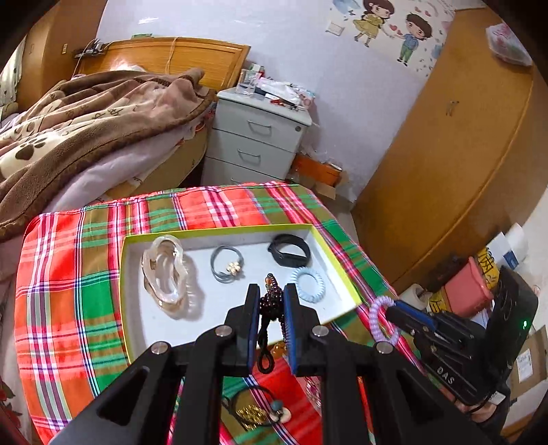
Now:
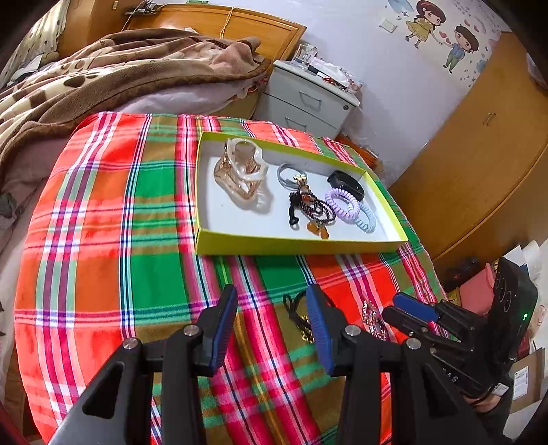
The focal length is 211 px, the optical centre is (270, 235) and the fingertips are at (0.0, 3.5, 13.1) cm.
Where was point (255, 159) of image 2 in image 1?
[175, 266]
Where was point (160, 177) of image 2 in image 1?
[99, 293]
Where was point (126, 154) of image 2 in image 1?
[68, 270]
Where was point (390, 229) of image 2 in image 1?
[342, 291]
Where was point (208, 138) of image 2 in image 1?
[132, 240]
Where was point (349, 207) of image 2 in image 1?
[292, 279]
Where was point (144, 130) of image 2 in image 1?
[78, 235]
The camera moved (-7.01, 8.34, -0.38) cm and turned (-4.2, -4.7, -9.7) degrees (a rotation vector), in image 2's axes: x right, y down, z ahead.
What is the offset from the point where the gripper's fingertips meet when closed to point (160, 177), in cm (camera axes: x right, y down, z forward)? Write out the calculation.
In image 1: (99, 293)
Lens distortion: too large to triangulate
Estimated depth: about 19.8 cm
Right of the camera: about -11.8 cm
Down from the camera: about -6.2 cm
Offset = (right, down, depth) - fingertips = (-11.8, -6.2, 19.8) - (0.0, 3.5, 13.1) = (-11.8, -9.7, 6.7) cm
Between the fingers? no
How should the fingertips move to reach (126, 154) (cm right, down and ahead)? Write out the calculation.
In image 1: (68, 270)
Lens distortion: too large to triangulate
Estimated depth: about 19.3 cm
Right of the camera: about -17.0 cm
Down from the camera: about -9.5 cm
Offset = (right, down, depth) - fingertips = (-17.0, -9.5, 19.3) - (0.0, 3.5, 13.1) = (-17.0, -13.0, 6.2) cm
Between the fingers? no
